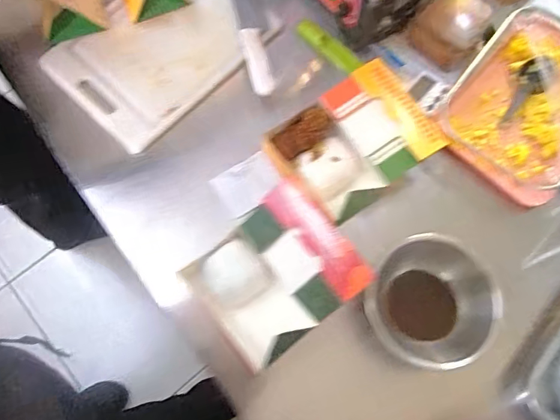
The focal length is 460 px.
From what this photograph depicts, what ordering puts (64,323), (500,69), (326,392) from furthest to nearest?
(64,323) → (326,392) → (500,69)

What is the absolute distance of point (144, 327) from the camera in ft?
5.449

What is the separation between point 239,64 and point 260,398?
2.571 feet

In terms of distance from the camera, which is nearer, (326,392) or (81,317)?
(326,392)

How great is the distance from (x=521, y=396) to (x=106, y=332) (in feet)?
4.587

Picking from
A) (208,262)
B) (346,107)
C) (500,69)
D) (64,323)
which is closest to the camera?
(208,262)

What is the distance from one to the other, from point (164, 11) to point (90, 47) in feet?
0.475

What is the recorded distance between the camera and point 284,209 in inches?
23.98

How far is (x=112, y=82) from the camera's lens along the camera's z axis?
2.524 ft

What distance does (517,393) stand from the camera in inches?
26.54

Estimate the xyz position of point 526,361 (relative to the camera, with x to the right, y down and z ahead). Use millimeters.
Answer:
(370, 227, 691)

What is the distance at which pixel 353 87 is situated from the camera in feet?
2.349

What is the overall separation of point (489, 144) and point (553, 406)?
397 mm

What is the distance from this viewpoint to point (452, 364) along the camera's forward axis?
591mm

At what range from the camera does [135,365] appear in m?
1.659

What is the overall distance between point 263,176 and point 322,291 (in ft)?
0.720

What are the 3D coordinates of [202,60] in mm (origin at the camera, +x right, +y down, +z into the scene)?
(-133, -256, 788)

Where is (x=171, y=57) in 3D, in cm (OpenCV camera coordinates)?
(-18.5, -26.0, 78.7)

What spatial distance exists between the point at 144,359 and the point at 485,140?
4.557ft

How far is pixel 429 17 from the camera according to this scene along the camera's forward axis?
783 mm

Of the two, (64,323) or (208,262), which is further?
(64,323)

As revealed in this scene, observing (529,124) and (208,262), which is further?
(529,124)

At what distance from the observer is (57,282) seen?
161.5cm
